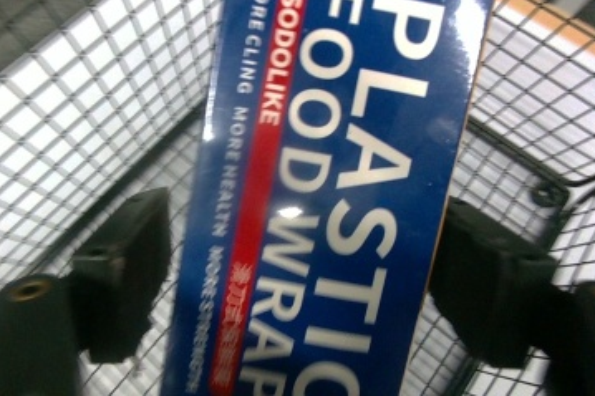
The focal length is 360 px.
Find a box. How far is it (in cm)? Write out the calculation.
Pixel: (307, 216)
Opposite edges: (196, 175), (441, 216)
Span in the image = √((441 - 196)² + (216 - 175)²) = 248 px
Real span ≈ 4.2 cm
Distance = focal length × real span / span in the image = 360 × 4.2 / 248 = 6.1 cm
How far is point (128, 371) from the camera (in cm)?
18.2
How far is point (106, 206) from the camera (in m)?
0.21
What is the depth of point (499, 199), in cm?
21.0
